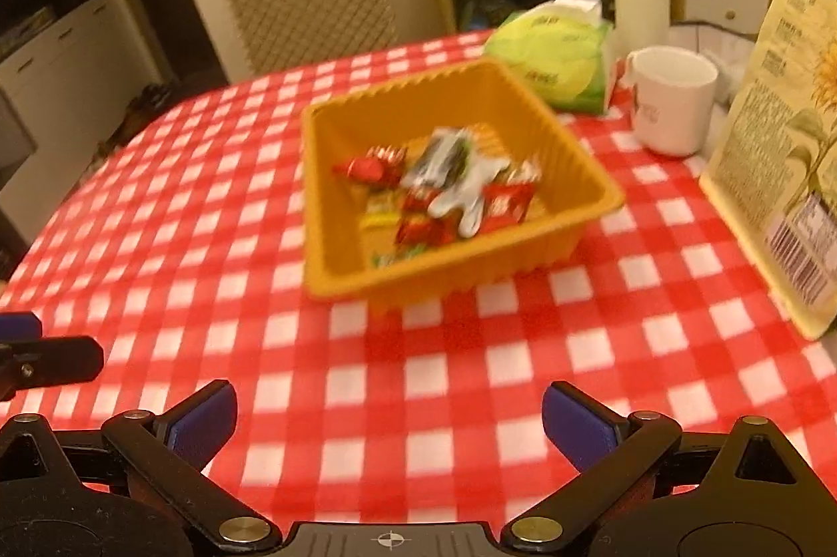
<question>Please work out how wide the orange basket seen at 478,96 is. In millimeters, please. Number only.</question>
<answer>217</answer>
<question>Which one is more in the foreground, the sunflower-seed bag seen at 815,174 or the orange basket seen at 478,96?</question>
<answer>sunflower-seed bag</answer>
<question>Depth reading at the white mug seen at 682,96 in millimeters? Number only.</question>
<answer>362</answer>
